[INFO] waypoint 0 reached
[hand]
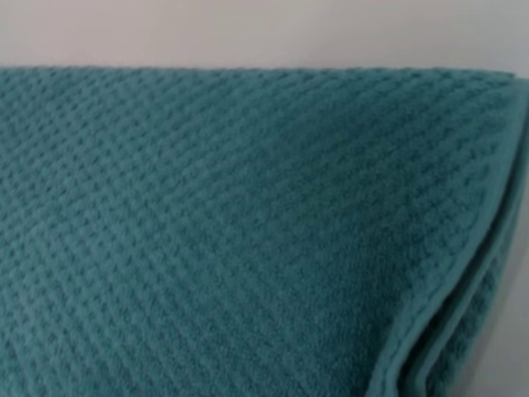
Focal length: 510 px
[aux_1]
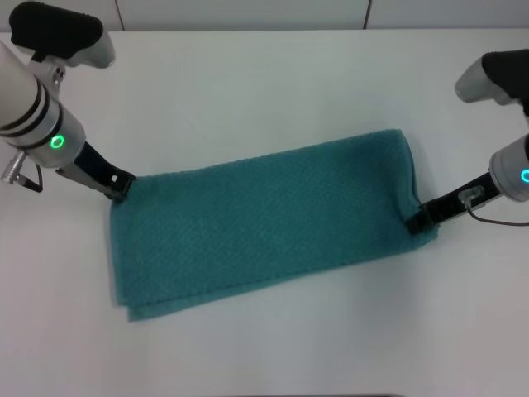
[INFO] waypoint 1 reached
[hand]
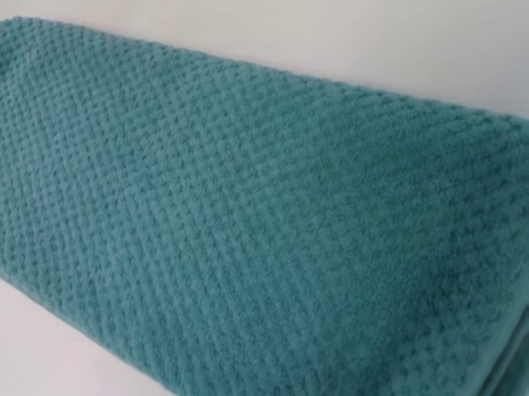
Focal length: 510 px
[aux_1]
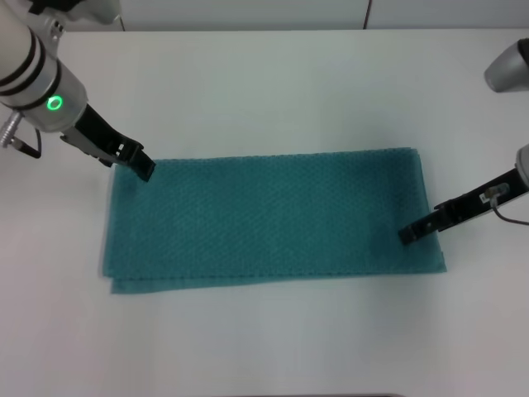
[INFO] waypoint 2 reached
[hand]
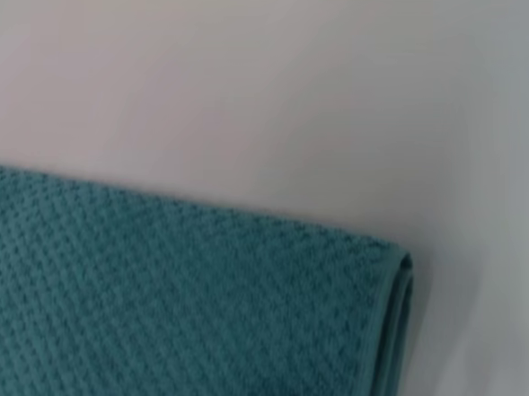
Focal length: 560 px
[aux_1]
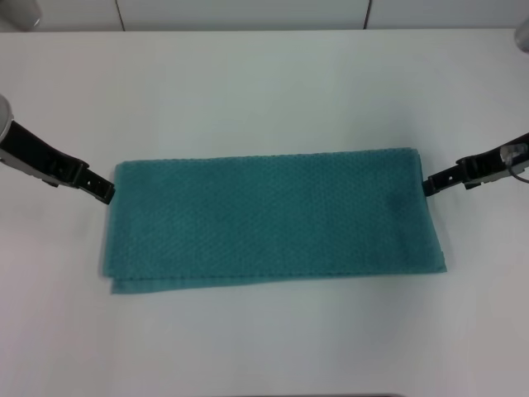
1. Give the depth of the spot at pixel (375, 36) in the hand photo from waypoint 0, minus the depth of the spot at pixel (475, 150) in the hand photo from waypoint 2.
-3.8 centimetres.
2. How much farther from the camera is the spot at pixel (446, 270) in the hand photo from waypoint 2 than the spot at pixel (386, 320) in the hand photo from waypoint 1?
3.9 centimetres.
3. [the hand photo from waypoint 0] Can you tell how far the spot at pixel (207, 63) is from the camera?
22.7 centimetres.
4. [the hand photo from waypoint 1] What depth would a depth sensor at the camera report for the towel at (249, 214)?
23.7 centimetres.
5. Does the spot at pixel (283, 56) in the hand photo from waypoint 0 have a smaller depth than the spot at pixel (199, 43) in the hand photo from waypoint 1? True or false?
True.
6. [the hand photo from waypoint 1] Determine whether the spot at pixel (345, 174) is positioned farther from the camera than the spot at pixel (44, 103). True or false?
False.
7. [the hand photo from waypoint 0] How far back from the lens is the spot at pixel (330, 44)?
21.8 centimetres.
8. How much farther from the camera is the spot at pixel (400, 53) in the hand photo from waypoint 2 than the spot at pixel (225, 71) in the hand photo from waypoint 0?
4.3 centimetres.
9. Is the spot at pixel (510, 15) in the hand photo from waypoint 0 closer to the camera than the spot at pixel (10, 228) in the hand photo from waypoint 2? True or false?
True.
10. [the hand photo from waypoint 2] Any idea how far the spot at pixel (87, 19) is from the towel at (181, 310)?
15.9 centimetres.
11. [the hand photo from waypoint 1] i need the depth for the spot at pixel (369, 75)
24.0 centimetres.
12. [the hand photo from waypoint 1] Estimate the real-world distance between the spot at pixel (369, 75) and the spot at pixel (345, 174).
5.0 centimetres.
